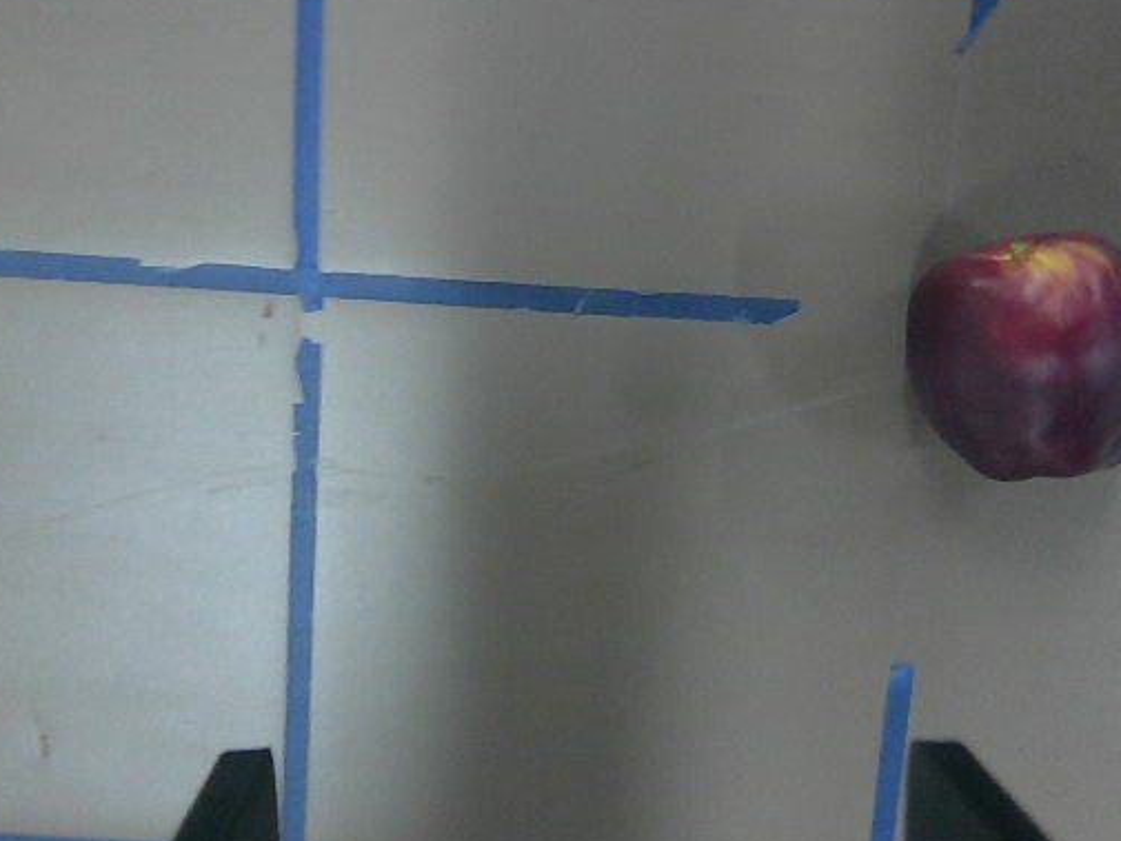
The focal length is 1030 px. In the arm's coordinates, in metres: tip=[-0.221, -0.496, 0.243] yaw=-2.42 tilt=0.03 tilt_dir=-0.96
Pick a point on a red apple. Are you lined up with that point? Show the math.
Red apple: at (1028, 336)
Going straight down, the gripper lands at: (540, 493)
Error right in the picture ≈ 0.154 m
Error up in the picture ≈ 0.059 m
Picture right, in the arm's axes = (cos(yaw), sin(yaw)) = (cos(-2.42), sin(-2.42)) = (-0.751, -0.661)
Picture up, in the arm's axes = (-sin(yaw), cos(yaw)) = (0.661, -0.751)
Move = error right × picture right + error up × picture up = 0.154 × (-0.751, -0.661) + 0.059 × (0.661, -0.751) = (-0.077, -0.146) m
Goal = tip + move = (-0.221, -0.496) + (-0.077, -0.146) = (-0.298, -0.642) m
Length of the move = √((-0.077)² + (-0.146)²) = 0.165 m
Lined up (within 0.02 m)? 0.165 ≥ 0.02, so no
